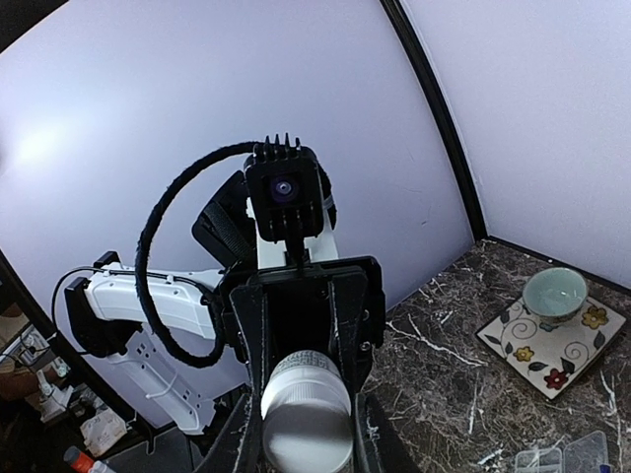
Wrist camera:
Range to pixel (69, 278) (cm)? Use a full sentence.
The z-distance from the camera to pixel (69, 278) is 56.8cm.

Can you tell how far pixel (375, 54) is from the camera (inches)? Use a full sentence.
From where the picture was taken, pixel (375, 54) is about 25.7in away.

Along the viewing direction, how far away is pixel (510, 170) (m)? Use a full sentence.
Relative to the camera, pixel (510, 170) sits at a depth of 0.628m.

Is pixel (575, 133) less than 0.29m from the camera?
No

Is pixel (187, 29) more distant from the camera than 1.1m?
No

